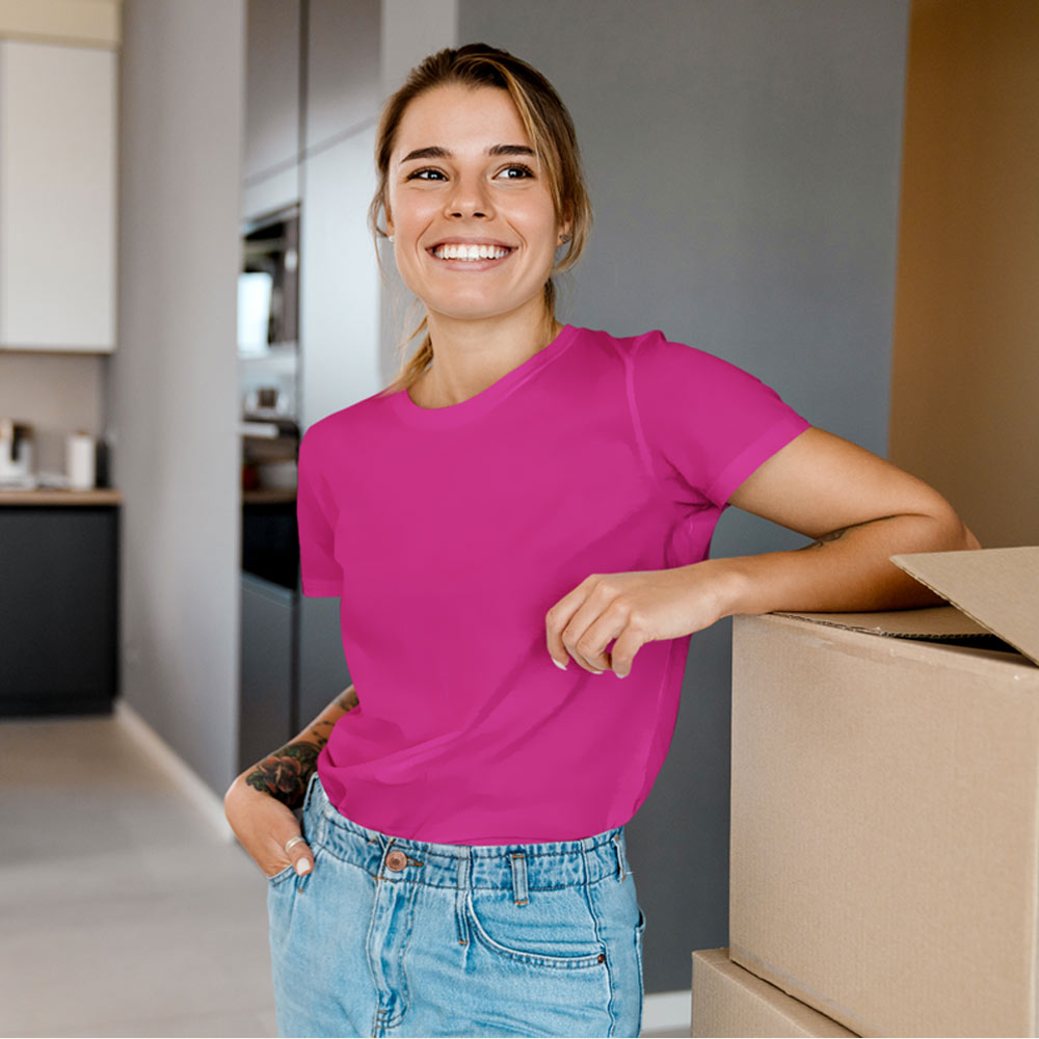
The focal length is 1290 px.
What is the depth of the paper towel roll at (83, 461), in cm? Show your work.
Edges: (80, 433), (80, 490)
Physical size ~ 23.2 cm
Size in the image = 490 - 433 = 57 px
Depth = focal length * physical size / size in the image = 1290 * 23.2 / 57 = 525.1 cm
